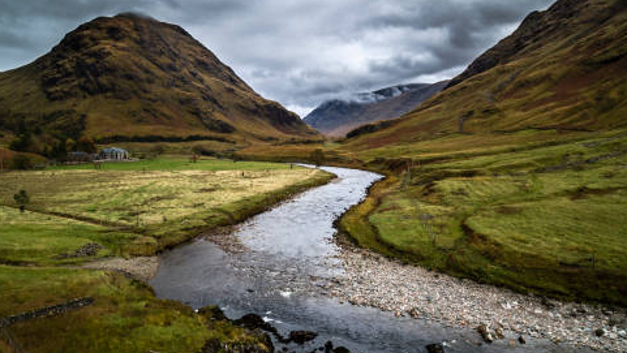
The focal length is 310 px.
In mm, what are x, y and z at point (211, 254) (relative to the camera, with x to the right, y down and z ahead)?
(-13081, 10012, 38763)

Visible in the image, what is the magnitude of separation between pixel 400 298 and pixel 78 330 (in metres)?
24.7

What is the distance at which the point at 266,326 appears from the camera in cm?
2443

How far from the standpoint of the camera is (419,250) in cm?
3701

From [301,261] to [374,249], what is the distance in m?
9.64

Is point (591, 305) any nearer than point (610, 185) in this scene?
Yes

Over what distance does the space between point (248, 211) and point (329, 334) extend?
126 feet

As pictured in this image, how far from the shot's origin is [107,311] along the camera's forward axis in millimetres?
21829

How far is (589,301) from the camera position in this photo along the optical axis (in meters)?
26.7

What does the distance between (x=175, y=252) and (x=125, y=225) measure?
10702 mm

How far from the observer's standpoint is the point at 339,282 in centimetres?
3211

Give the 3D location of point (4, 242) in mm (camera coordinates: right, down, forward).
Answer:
(-34261, 7411, 32412)

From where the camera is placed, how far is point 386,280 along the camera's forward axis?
3186 centimetres

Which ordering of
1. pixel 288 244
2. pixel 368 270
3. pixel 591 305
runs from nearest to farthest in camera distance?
1. pixel 591 305
2. pixel 368 270
3. pixel 288 244

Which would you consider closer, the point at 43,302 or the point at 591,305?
the point at 43,302

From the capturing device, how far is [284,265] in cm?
3646

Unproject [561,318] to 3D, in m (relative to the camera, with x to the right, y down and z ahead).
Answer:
(18.98, 10.95, 24.98)

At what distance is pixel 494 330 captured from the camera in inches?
941

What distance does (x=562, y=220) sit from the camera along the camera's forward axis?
38.7 meters

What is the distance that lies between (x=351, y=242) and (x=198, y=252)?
20.5 metres

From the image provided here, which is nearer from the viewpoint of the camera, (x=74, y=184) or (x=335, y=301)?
(x=335, y=301)

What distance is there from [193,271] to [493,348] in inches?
1119

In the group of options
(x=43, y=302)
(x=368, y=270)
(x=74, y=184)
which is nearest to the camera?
(x=43, y=302)
